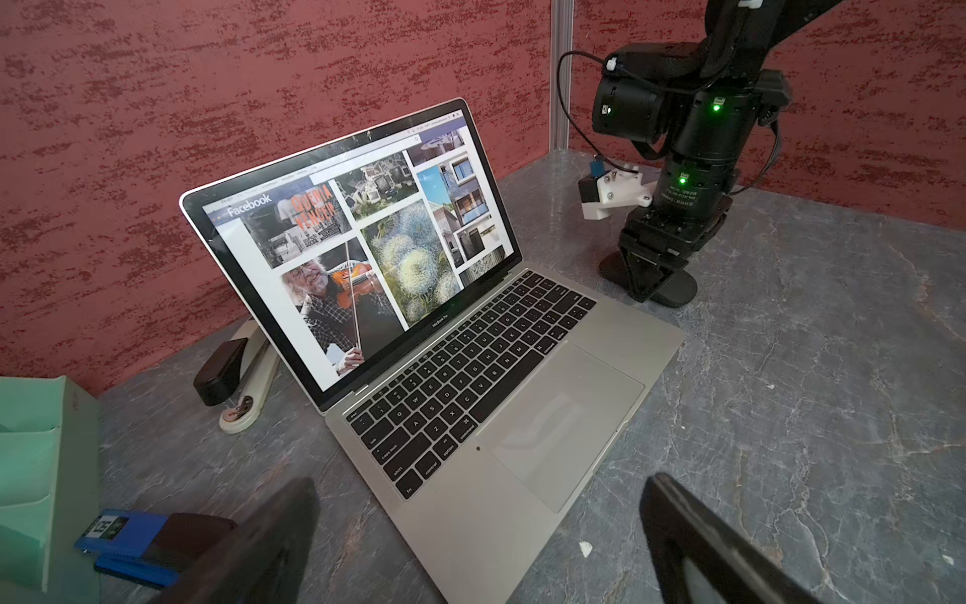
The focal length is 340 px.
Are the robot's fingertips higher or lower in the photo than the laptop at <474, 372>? In the photo, the robot's fingertips appear lower than the laptop at <474, 372>.
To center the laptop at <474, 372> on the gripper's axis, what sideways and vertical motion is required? Move the gripper 0.5 cm to the left and 12.8 cm down.
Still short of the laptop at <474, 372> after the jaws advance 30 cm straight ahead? Nope
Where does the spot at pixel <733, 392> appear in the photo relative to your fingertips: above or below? In the photo, the spot at pixel <733, 392> is above the fingertips.
